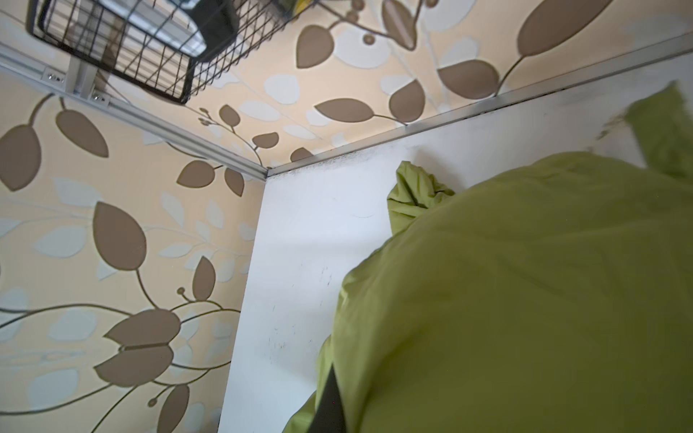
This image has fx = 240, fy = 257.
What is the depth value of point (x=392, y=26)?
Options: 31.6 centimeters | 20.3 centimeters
31.6 centimeters
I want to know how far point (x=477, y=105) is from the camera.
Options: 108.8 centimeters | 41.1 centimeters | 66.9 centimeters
41.1 centimeters
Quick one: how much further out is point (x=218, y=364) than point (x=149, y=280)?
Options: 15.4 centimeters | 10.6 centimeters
10.6 centimeters
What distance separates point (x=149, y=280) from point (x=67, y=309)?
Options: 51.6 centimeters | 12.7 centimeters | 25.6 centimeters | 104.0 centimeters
12.7 centimeters
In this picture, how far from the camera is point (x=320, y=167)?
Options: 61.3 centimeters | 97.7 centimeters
61.3 centimeters
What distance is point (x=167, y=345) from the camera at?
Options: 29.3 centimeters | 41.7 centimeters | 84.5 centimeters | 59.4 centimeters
59.4 centimeters
